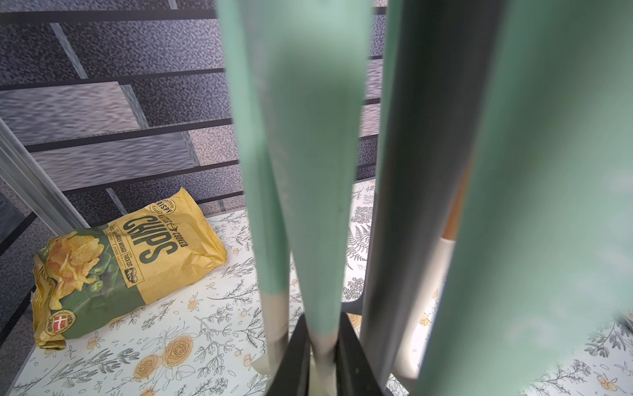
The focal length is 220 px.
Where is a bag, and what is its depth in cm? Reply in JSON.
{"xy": [108, 268], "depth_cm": 33.5}
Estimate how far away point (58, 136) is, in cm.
40.6
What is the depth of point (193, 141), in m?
0.485
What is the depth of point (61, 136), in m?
0.408
